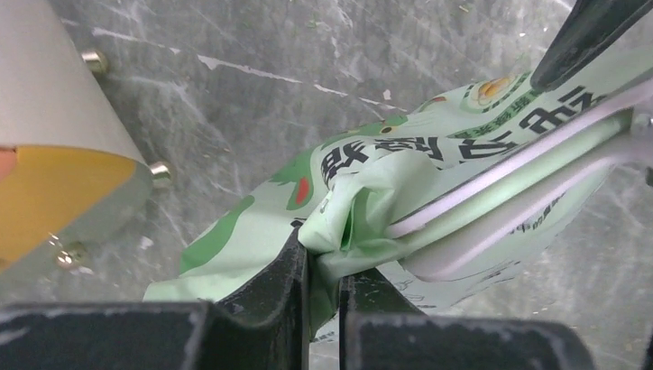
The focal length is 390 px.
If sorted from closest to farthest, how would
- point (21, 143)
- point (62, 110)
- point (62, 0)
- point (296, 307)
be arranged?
1. point (296, 307)
2. point (21, 143)
3. point (62, 110)
4. point (62, 0)

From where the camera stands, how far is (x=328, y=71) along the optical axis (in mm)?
338

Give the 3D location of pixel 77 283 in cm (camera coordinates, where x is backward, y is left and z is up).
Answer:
(-38.7, 24.2, -9.6)

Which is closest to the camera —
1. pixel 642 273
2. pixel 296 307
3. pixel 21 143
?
pixel 296 307

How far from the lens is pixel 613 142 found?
0.301ft

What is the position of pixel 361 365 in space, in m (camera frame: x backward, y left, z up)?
(-0.031, -0.003, -0.015)

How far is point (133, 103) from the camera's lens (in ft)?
1.231

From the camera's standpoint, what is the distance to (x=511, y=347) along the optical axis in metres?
0.031

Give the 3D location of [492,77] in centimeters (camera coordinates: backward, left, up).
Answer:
(-31.0, -13.6, 8.8)

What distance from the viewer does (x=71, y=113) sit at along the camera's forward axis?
0.237 m

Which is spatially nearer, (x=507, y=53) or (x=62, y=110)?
(x=62, y=110)

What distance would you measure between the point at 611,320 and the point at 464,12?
0.275 metres

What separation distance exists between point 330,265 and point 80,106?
222mm

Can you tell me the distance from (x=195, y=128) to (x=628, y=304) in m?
0.393

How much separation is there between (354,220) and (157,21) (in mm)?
349

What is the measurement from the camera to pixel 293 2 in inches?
13.55

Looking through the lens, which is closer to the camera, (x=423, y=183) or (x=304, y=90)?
(x=423, y=183)

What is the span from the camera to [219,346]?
0.115ft

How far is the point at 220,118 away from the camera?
35.8cm

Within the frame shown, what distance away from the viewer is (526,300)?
305 mm

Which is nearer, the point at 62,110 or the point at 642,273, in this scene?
the point at 62,110

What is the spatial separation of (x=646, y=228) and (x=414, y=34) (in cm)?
24.0
